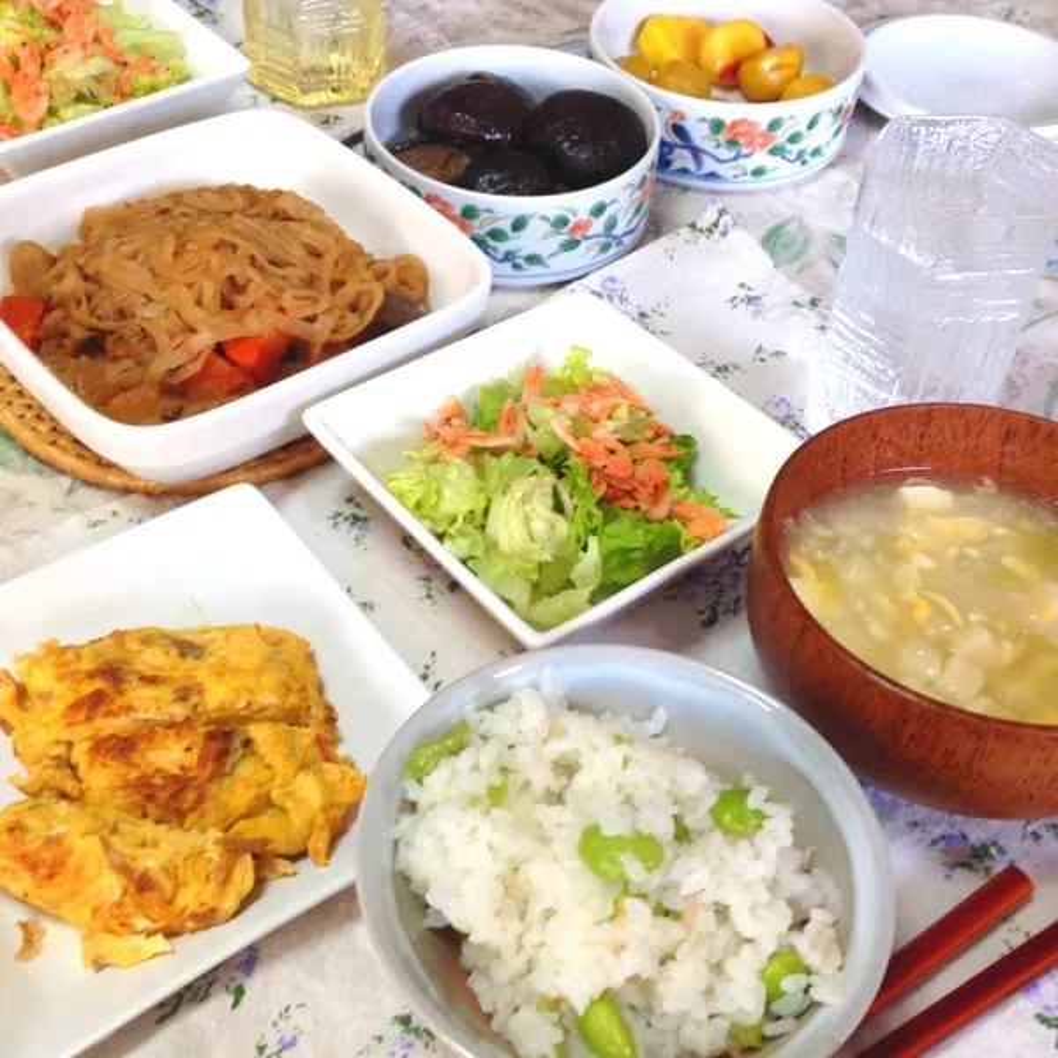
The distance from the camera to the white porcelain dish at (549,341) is 58.9 centimetres.
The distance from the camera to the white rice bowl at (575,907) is 42.4 centimetres.
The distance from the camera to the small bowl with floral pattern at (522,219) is 61.3 centimetres.
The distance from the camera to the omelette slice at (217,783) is 46.3 centimetres.
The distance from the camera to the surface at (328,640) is 50.5 centimetres.
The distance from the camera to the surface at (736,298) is 64.2 centimetres.
